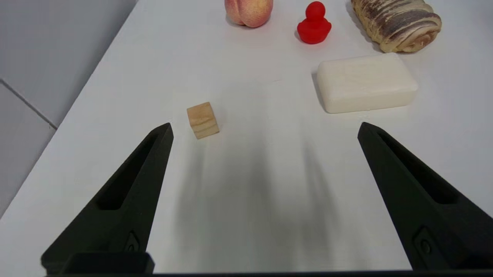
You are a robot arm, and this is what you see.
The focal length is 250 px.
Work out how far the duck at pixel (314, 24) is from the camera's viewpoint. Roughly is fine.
33 centimetres
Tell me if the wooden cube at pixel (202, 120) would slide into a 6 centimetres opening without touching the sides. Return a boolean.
true
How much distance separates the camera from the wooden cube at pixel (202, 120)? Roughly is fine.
24 centimetres
